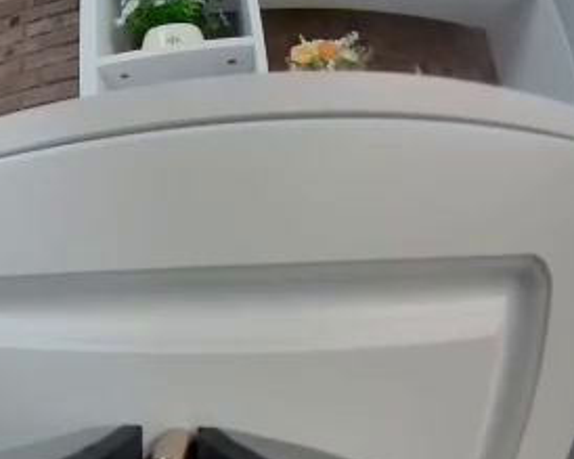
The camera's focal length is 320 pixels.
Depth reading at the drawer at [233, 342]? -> around 10.8 cm
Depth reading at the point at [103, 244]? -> around 9.4 cm
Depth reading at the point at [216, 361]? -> around 10.5 cm
